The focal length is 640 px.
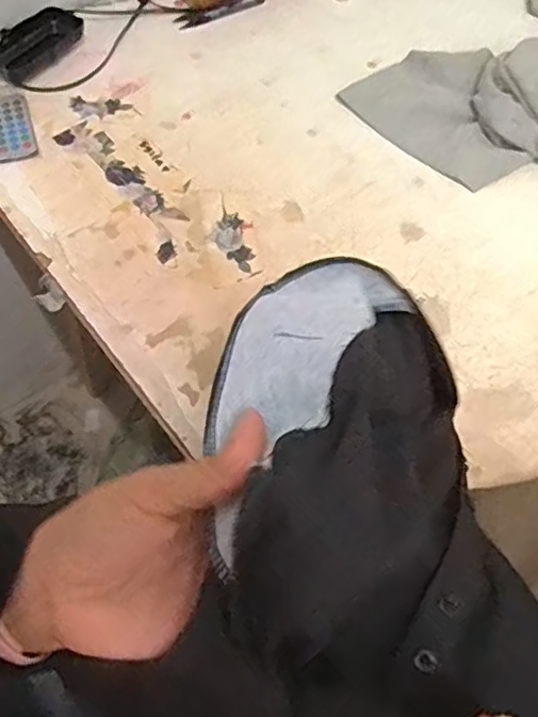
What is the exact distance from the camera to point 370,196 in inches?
23.12

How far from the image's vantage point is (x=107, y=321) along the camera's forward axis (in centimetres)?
49.1

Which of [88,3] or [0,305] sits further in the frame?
[0,305]

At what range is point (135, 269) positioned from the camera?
51.8cm

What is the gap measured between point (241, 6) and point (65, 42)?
0.680 feet

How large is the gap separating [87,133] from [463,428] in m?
0.420

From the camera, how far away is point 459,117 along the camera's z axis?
63.3 cm

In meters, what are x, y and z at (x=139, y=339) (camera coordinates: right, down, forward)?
(-0.103, -0.017, 0.487)

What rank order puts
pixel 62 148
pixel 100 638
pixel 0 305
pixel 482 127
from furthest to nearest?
1. pixel 0 305
2. pixel 482 127
3. pixel 62 148
4. pixel 100 638

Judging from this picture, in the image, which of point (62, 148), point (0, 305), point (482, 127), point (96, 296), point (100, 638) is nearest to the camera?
point (100, 638)

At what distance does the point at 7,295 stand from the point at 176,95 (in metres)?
0.530

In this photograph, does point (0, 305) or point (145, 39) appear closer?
point (145, 39)

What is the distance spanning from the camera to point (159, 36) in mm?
649

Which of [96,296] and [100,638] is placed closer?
[100,638]

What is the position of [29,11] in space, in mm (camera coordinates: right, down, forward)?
(-264, -383, 637)

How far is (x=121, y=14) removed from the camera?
25.81 inches

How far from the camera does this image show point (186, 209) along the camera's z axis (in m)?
0.554

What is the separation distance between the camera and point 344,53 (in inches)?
26.33

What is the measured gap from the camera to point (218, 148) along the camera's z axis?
59.1 centimetres

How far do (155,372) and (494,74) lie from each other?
0.456 m

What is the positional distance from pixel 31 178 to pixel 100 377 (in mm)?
686

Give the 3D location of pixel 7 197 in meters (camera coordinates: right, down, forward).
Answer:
(-0.235, -0.145, 0.532)

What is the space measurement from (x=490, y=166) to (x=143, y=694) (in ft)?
1.816
